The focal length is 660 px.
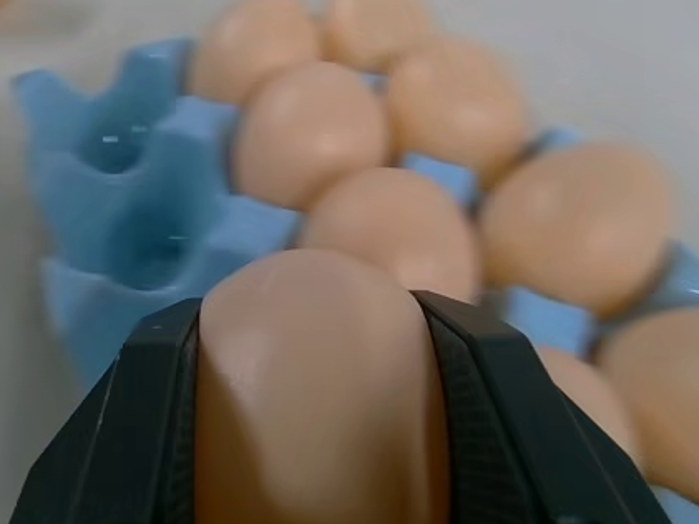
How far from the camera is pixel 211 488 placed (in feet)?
0.242

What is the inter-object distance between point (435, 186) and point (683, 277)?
65mm

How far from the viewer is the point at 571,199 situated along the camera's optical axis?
17.5 cm

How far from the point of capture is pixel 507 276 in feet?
0.575

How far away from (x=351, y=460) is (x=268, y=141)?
12.2cm

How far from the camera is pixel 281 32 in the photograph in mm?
205

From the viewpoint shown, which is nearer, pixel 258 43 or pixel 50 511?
pixel 50 511

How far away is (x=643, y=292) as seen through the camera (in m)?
0.172

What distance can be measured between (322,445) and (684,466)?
100 mm

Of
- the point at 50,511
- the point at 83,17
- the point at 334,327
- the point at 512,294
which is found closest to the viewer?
the point at 50,511

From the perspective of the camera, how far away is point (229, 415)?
75 mm

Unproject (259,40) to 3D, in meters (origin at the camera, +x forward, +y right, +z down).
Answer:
(0.202, -0.028, -0.069)

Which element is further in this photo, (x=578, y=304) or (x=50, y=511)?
(x=578, y=304)

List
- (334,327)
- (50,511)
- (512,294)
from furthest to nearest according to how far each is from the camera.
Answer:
(512,294)
(334,327)
(50,511)

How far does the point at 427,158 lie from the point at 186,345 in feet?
0.437

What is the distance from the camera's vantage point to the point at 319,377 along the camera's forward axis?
0.076 metres

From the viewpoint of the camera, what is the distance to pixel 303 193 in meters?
0.183

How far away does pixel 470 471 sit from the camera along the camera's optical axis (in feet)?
0.233

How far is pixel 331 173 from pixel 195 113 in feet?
0.152

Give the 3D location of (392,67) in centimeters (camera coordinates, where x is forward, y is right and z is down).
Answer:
(20.6, 1.3, -6.1)

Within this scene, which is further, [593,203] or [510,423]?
[593,203]

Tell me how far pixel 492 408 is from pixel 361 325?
0.066ft

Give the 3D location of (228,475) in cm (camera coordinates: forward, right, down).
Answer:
(7.3, -1.4, 2.4)
